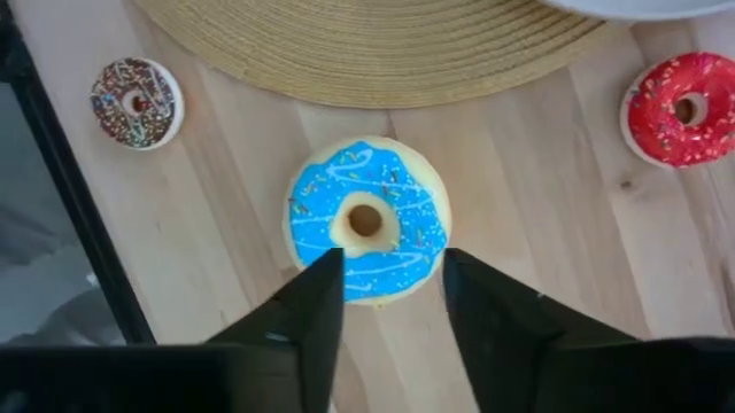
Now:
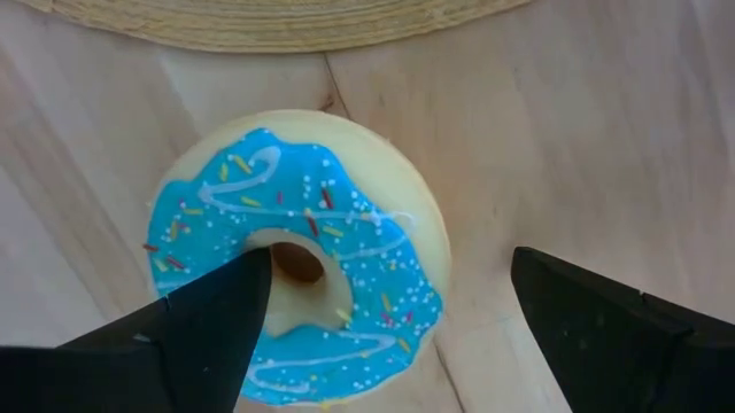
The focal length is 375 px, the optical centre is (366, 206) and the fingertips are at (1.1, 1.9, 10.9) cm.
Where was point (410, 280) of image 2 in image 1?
[432, 221]
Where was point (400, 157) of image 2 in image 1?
[428, 164]
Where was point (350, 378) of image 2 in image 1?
[396, 280]
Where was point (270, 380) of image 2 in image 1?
[350, 283]
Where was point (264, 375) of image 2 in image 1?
[347, 280]
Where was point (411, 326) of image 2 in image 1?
[431, 248]
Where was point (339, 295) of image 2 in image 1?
[393, 233]
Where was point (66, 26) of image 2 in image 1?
[245, 86]
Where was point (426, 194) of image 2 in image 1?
[440, 184]
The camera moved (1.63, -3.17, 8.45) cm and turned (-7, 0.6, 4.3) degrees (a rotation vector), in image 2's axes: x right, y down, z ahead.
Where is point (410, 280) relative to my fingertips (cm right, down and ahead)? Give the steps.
In image 1: (432, 221)
Lens distortion: small
With the camera's turn undone = (432, 221) rotated by (7, -0.6, -4.3) degrees = (427, 170)
Disparity in y = 170 − 280 = -110 px
Pixels from centre = 170 − 206 = -36 px
Depth = (focal length × move down − pixels from centre × move ahead) / disparity = (375 × (-3.17) − (-36) × 8.45) / (-110) = (-1188.75 − (-304.2)) / (-110) = -884.55 / (-110) = 8.0 cm
Right of the camera = (x − centre x) × depth / focal length = (410 − 366) × 8.0 / 375 = 0.9 cm
Down from the camera = (y − centre y) × depth / focal length = (280 − 206) × 8.0 / 375 = 1.6 cm
From the fingertips = (right, down, depth) − fingertips = (0.9, 1.6, 8.0) − (1.1, 1.9, 10.9) = (-0.2, -0.3, -2.9) cm
Would closing now pinch that exact spot? maybe
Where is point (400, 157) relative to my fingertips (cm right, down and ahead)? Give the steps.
In image 1: (428, 164)
Lens distortion: small
With the camera's turn undone = (428, 164) rotated by (7, -0.6, -4.3) degrees = (420, 112)
Disparity in y = 112 − 157 = -45 px
Pixels from centre = 112 − 206 = -94 px
Depth = (focal length × move down − pixels from centre × move ahead) / disparity = (375 × (-3.17) − (-94) × 8.45) / (-45) = (-1188.75 − (-794.3)) / (-45) = -394.45 / (-45) = 8.8 cm
Right of the camera = (x − centre x) × depth / focal length = (400 − 366) × 8.8 / 375 = 0.8 cm
Down from the camera = (y − centre y) × depth / focal length = (157 − 206) × 8.8 / 375 = -1.1 cm
From the fingertips = (right, down, depth) − fingertips = (0.8, -1.1, 8.8) − (1.1, 1.9, 10.9) = (-0.3, -3.0, -2.1) cm
Would closing now pinch that exact spot? no
